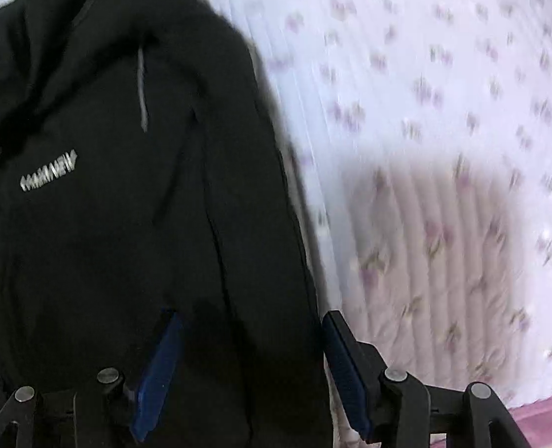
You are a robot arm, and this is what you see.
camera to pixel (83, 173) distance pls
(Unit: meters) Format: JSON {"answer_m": 0.153}
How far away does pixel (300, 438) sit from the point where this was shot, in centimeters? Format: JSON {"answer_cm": 12.6}
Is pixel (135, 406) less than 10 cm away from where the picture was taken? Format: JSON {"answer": true}
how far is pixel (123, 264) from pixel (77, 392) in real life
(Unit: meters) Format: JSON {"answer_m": 0.095}
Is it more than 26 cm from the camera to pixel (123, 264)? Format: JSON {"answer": false}
